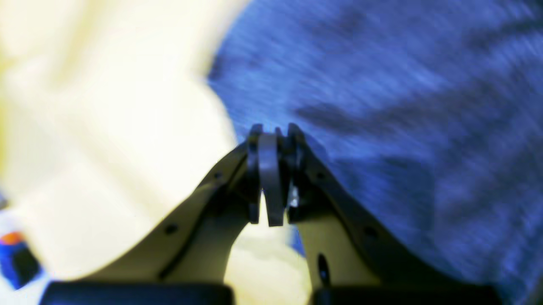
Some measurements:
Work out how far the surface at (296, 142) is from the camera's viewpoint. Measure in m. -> 0.100
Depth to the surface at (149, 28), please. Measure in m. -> 0.182
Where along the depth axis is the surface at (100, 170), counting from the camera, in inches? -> 9.5
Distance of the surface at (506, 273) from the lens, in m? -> 0.138
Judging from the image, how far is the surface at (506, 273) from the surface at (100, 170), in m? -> 0.347
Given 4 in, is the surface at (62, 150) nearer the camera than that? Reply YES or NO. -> NO
